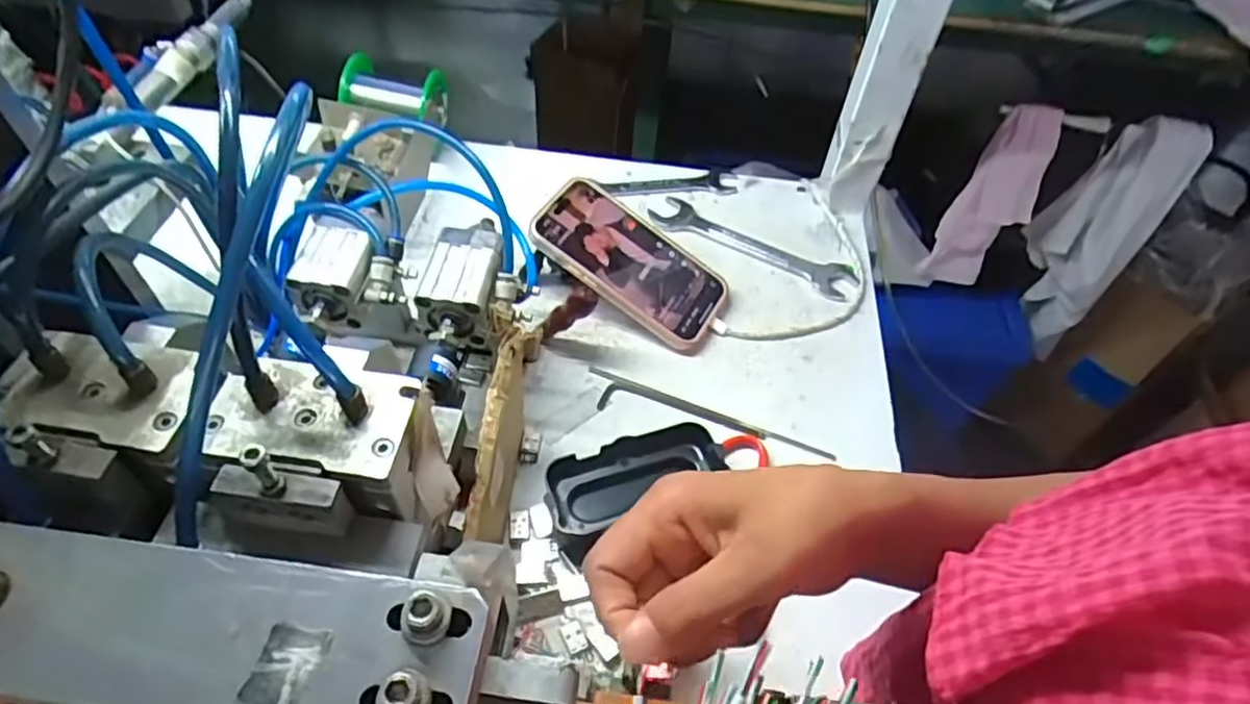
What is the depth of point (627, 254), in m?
0.517
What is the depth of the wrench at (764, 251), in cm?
58.1
